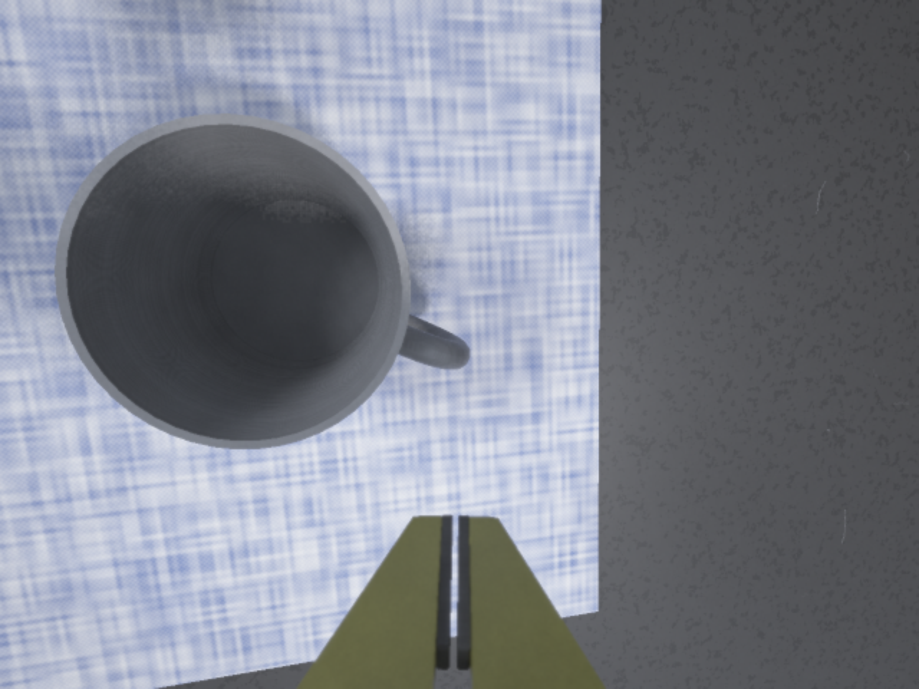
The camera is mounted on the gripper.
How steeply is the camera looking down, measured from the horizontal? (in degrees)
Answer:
77 degrees
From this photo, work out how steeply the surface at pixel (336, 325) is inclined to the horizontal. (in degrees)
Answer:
0 degrees
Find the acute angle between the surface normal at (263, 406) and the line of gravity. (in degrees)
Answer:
86 degrees
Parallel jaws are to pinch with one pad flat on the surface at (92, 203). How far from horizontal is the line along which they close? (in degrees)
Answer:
3 degrees
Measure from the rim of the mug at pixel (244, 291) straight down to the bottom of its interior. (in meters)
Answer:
0.086m
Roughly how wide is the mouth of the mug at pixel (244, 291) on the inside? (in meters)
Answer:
0.083m
